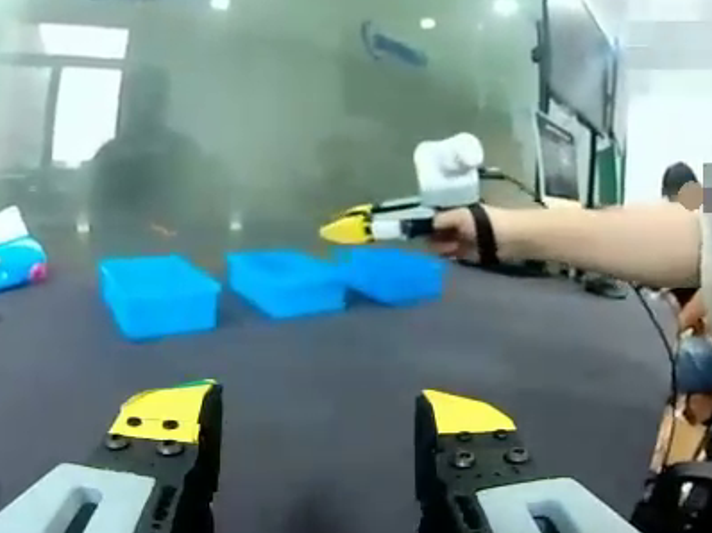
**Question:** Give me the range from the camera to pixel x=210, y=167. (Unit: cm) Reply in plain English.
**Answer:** 63.6 centimeters from the camera.

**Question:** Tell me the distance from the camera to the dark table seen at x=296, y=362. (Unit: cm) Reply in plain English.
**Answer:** That's 36.4 centimeters.

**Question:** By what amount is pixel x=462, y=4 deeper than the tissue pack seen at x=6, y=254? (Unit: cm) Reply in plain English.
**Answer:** 59.3 centimeters.

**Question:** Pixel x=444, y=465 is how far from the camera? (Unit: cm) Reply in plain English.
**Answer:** 7.3 centimeters.

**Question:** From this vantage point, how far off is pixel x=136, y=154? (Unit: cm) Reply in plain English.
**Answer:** It's 54.5 centimeters away.

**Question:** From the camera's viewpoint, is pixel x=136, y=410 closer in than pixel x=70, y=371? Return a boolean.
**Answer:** True

